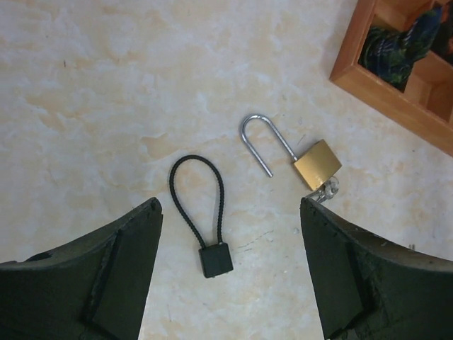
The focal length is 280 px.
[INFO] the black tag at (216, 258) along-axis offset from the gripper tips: 4.1 cm
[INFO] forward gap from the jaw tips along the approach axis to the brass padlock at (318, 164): 15.3 cm
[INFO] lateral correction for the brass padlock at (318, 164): right
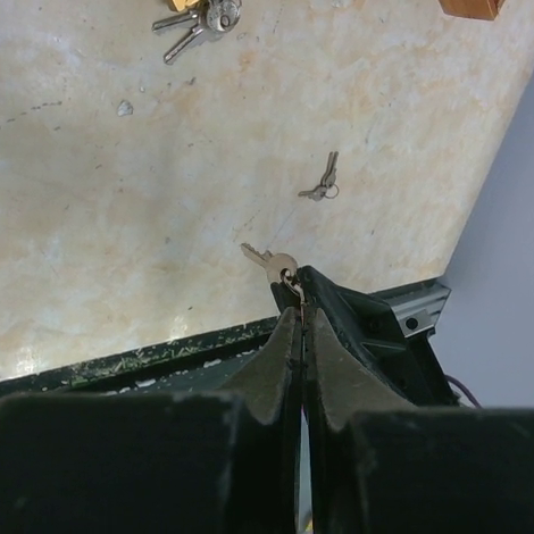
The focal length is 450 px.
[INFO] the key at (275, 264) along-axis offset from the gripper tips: 2.6 cm
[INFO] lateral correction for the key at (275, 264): left
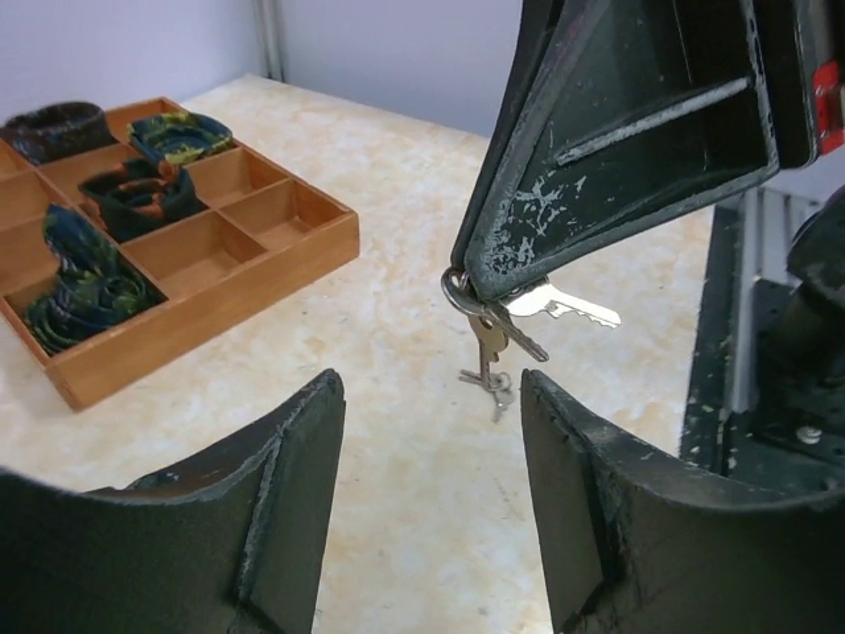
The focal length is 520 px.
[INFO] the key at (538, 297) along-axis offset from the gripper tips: 0.8 cm
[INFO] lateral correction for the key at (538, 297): right
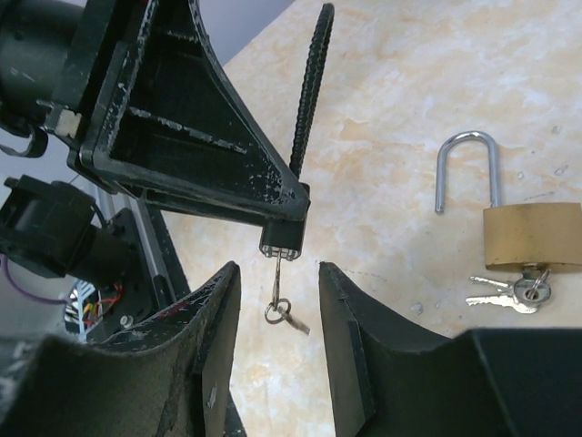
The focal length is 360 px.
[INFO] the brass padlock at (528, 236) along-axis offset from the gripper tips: 6.0 cm
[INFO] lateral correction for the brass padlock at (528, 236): right
